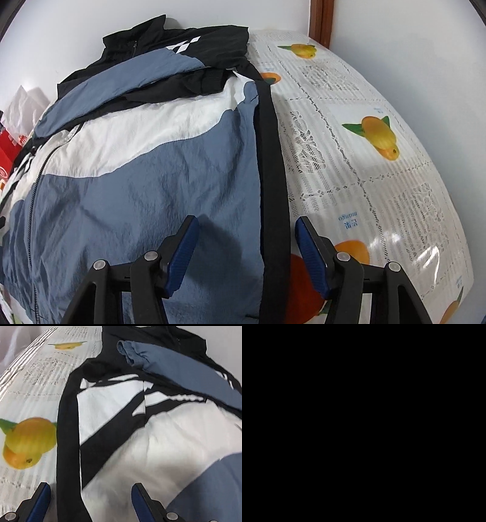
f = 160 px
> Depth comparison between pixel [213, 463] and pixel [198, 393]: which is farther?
pixel [198, 393]
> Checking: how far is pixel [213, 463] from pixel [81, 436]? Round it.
~15 cm
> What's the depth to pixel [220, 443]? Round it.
~19 cm
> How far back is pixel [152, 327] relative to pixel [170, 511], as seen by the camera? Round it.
~33 cm
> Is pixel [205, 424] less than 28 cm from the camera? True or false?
true
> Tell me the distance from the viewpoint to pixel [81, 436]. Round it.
~12 cm
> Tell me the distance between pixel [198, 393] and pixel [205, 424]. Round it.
~8 cm
